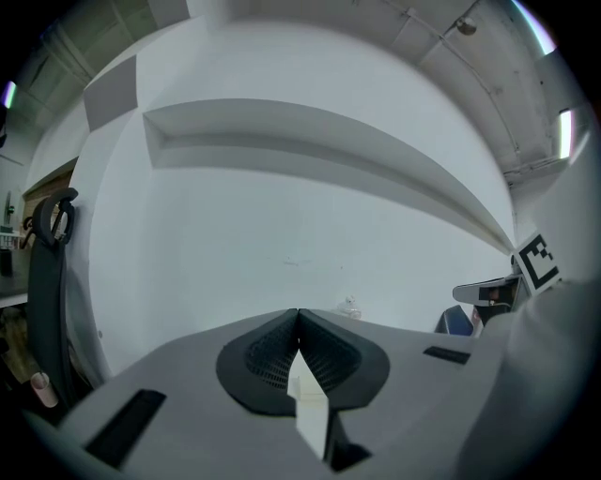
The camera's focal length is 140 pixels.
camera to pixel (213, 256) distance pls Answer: Estimated at 0.360 meters.
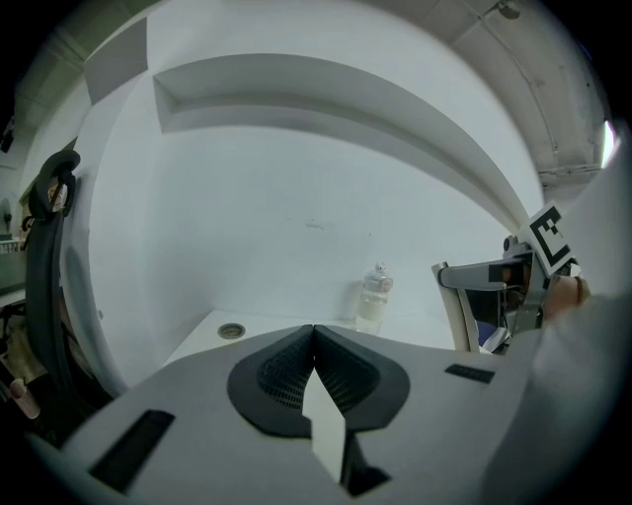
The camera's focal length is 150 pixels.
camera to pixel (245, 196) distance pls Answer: Estimated at 0.345 meters.
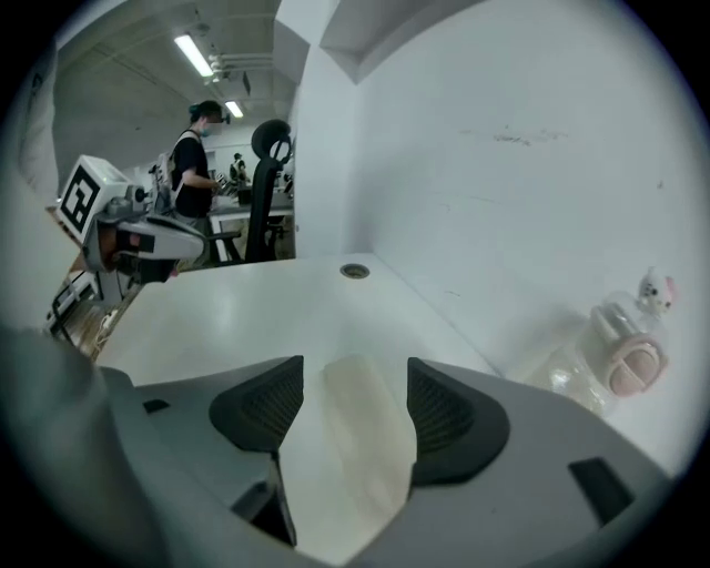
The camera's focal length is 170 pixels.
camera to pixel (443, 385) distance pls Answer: Estimated at 0.055 meters.
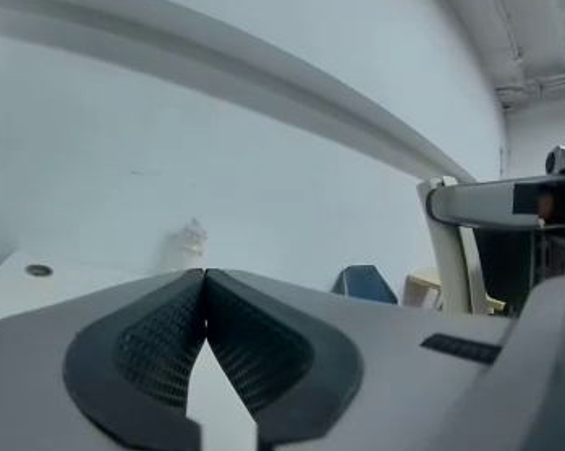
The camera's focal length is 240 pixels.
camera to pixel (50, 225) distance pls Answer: Estimated at 0.420 meters.
